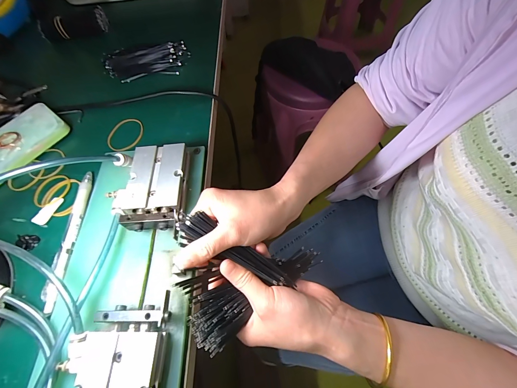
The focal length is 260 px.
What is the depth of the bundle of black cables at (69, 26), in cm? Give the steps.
Edges: (40, 31), (108, 19)
Physical size across the line of sight ≈ 11.7 cm
Size in the image = sqrt((108 - 40)^2 + (31 - 19)^2) = 69 px
Distance from the camera = focal length * physical size / size in the image = 260 * 11.7 / 69 = 44.1 cm
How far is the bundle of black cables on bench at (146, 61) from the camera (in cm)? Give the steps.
Edges: (104, 68), (190, 54)
Physical size across the line of sight ≈ 13.0 cm
Size in the image = sqrt((190 - 104)^2 + (68 - 54)^2) = 87 px
Distance from the camera = focal length * physical size / size in the image = 260 * 13.0 / 87 = 38.9 cm
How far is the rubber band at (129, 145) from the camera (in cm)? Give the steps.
Edges: (108, 135), (143, 135)
Physical size across the line of sight ≈ 4.5 cm
Size in the image = 143 - 108 = 35 px
Distance from the camera = focal length * physical size / size in the image = 260 * 4.5 / 35 = 33.4 cm
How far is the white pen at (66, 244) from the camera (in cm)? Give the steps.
Edges: (90, 171), (43, 313)
Physical size across the line of sight ≈ 15.1 cm
Size in the image = sqrt((90 - 43)^2 + (313 - 171)^2) = 150 px
Distance from the camera = focal length * physical size / size in the image = 260 * 15.1 / 150 = 26.2 cm
